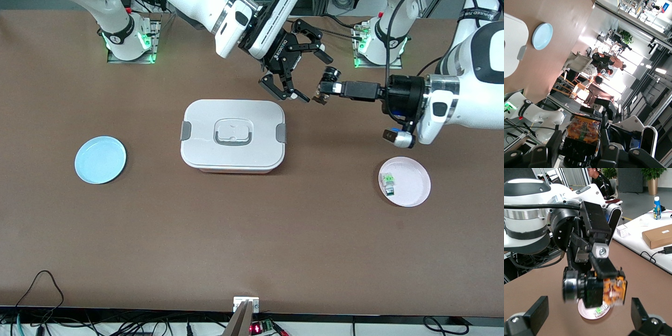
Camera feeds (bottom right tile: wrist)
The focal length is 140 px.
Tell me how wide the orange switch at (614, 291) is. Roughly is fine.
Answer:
around 0.03m
